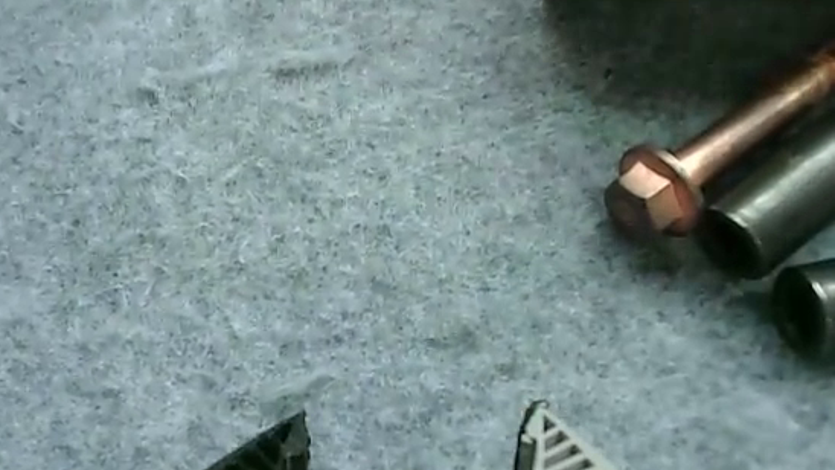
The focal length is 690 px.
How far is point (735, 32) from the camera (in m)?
0.15
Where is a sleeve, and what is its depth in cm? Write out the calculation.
Position in the image: (782, 208)
Edges: (758, 167), (812, 237)
Size in the image = sqrt((812 - 758)**2 + (237 - 167)**2) = 88 px
Actual size ~ 1.6 cm
Distance = focal length * actual size / size in the image = 690 * 1.6 / 88 = 12.5 cm
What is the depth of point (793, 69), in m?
0.14
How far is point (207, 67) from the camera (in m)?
0.17
